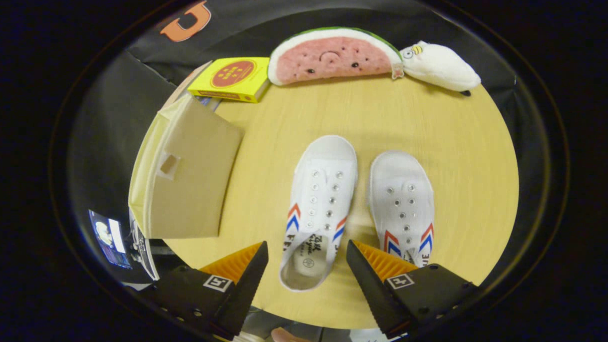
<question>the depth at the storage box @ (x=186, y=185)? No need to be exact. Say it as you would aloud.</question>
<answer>twenty-one centimetres</answer>
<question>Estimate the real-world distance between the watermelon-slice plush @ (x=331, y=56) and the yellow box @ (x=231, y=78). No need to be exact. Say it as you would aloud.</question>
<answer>twenty-seven centimetres</answer>
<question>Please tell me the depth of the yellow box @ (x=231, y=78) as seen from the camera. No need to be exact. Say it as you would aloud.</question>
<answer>thirty-three centimetres</answer>
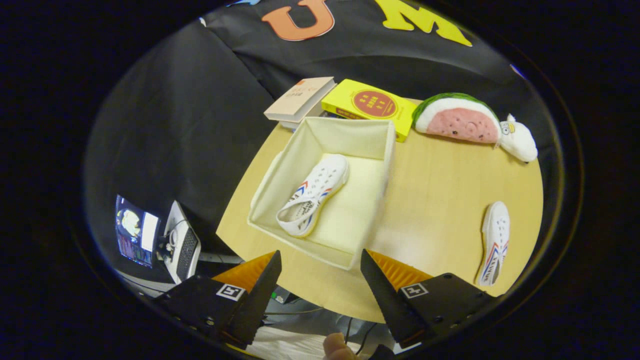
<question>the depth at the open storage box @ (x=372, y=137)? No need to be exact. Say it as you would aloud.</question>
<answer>twenty-nine centimetres</answer>
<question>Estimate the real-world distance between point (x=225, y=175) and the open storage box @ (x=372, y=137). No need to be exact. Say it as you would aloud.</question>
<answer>eighty-three centimetres</answer>
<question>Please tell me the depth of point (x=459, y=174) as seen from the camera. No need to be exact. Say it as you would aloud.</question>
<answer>thirty-one centimetres</answer>
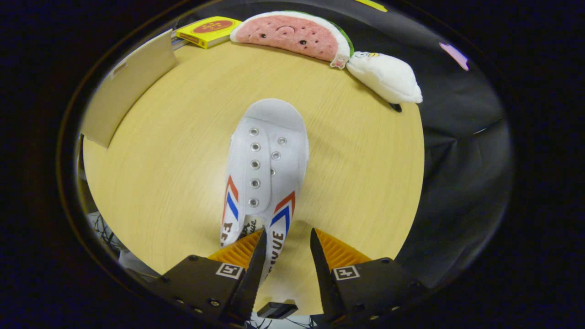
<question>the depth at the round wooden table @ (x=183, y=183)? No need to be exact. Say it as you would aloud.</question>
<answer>thirteen centimetres</answer>
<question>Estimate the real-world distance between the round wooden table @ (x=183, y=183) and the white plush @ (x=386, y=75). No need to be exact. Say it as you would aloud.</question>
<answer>thirty-eight centimetres</answer>
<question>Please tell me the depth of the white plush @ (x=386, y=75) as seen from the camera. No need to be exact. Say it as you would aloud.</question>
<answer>nineteen centimetres</answer>
